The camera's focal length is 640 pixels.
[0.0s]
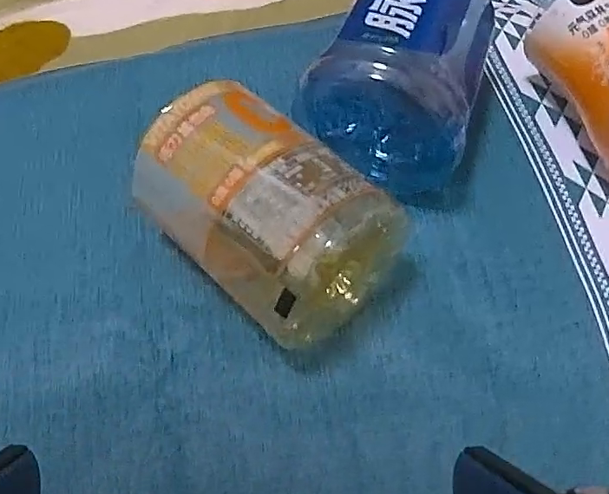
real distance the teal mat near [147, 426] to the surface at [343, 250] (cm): 9.3
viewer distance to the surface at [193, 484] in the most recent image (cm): 20.5
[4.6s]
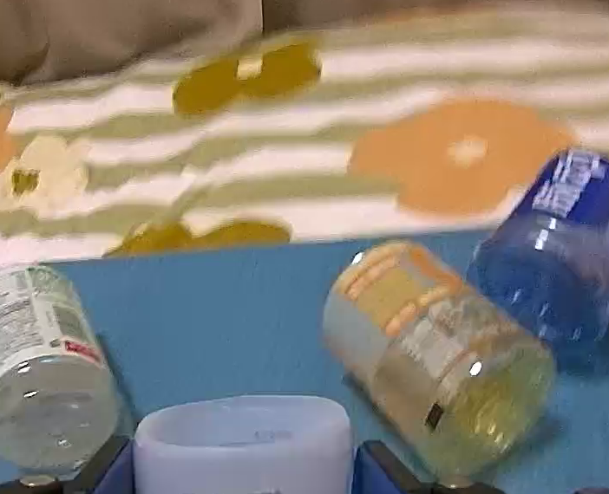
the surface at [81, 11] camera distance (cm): 136.1
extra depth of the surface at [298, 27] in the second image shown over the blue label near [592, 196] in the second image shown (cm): 113.0
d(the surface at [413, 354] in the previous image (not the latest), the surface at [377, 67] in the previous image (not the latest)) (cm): 10.1
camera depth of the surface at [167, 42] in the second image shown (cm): 139.2
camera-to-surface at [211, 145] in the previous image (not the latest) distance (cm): 20.2
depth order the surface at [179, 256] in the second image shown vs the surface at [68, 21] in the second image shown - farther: surface at [68, 21] in the second image shown
